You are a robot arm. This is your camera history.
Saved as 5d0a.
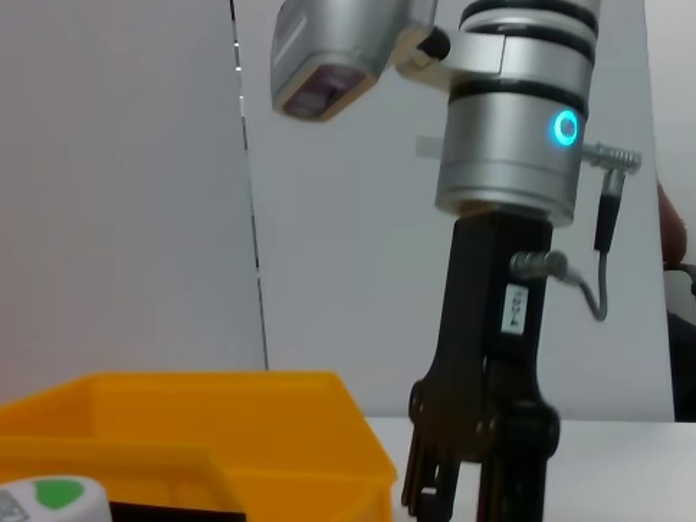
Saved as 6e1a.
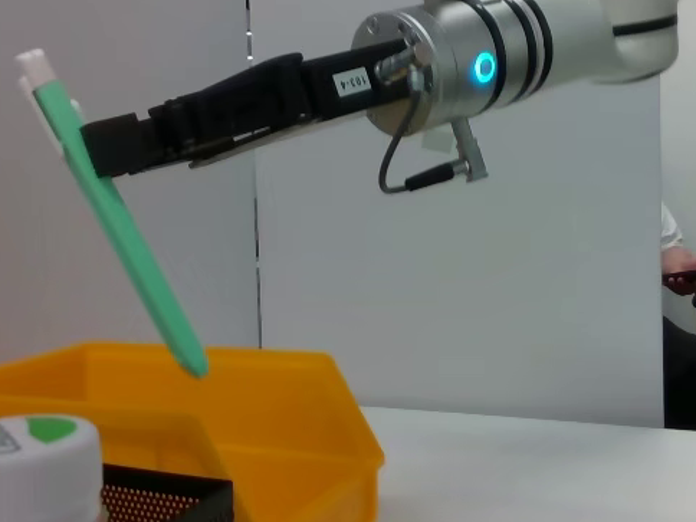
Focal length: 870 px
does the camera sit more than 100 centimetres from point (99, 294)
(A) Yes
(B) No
B
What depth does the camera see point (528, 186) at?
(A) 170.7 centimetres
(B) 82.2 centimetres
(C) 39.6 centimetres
B
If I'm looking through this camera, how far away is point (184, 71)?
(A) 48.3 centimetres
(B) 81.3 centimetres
B
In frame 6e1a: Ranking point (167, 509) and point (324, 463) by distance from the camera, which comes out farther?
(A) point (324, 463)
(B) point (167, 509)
A
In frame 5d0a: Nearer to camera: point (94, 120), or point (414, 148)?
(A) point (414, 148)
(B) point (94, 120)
B
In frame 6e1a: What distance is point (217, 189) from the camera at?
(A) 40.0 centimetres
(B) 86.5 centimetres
B
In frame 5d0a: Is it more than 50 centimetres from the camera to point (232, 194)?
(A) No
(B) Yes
B
